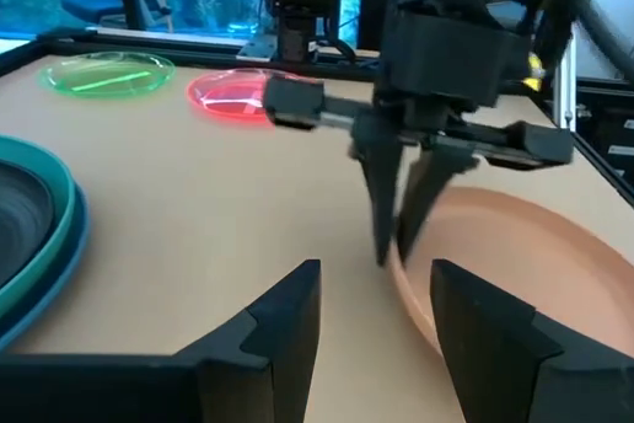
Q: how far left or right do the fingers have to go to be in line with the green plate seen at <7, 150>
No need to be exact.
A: left by 26cm
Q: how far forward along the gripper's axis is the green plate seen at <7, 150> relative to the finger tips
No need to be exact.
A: about 20cm
